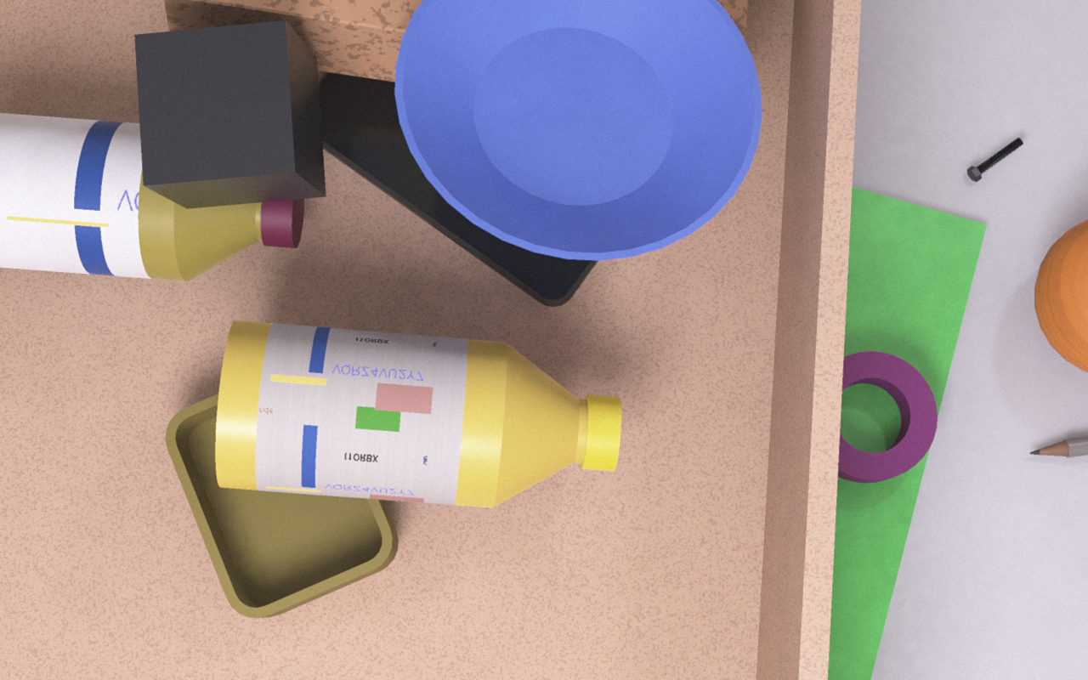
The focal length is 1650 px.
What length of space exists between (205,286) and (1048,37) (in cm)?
39.4

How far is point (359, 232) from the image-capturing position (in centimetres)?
72.7

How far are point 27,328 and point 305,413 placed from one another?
170 millimetres

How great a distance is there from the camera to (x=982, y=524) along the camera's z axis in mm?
712

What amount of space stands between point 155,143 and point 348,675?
239mm

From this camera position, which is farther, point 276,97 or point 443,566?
point 443,566

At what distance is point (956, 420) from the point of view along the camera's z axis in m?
0.719

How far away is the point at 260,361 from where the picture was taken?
627 mm

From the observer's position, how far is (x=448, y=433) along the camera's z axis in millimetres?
626

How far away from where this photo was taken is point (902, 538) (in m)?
0.709

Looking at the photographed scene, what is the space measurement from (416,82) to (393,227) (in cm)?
11.9

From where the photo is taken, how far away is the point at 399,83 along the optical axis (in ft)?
2.016

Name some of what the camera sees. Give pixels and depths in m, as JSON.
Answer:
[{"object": "plate", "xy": [580, 117], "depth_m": 0.640}, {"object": "bottle", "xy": [398, 416], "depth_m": 0.625}]

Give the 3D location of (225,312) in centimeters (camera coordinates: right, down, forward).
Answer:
(-13.9, -1.2, 72.2)

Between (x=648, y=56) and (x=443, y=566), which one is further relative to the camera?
(x=443, y=566)

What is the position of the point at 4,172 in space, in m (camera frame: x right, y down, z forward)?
(-0.217, -0.067, 0.665)

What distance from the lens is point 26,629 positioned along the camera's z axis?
700 mm
